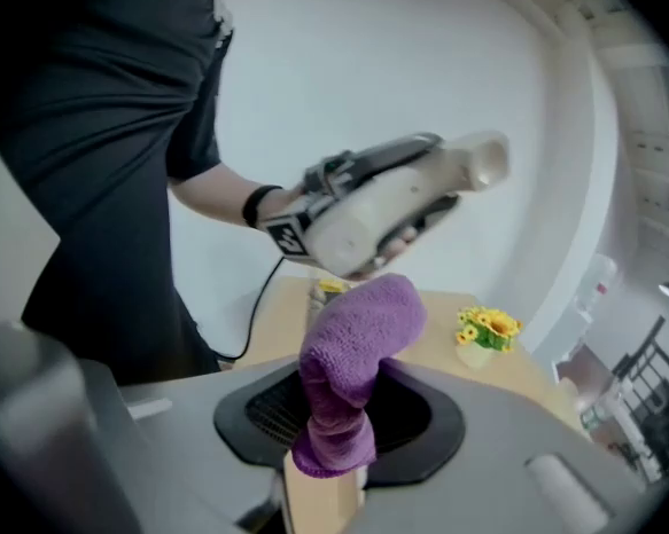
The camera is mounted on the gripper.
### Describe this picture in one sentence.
A person in dark clothes holds a white and black handheld device near a light wooden table, with a purple cloth in front of the camera and a small pot of yellow flowers to the right.

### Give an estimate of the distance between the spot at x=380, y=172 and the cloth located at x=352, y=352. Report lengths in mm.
About 146 mm.

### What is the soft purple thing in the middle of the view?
It is a purple cloth that looks like a microfiber towel.

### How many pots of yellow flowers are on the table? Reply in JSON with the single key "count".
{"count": 1}

